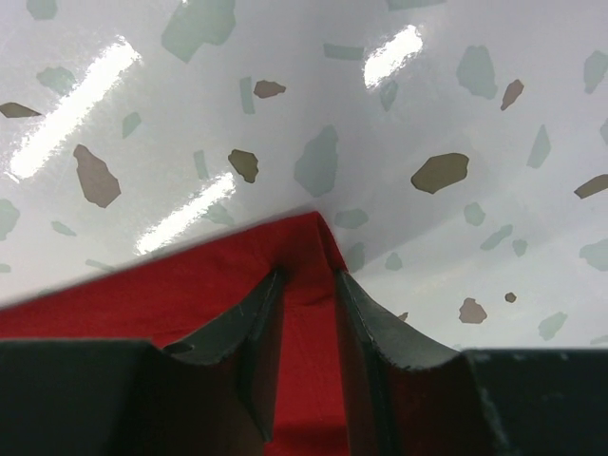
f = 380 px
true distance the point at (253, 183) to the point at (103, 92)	5.0 centimeters
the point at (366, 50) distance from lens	10.1 centimeters
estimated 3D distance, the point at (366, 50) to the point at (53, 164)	10.2 centimeters
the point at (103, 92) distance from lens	10.4 centimeters
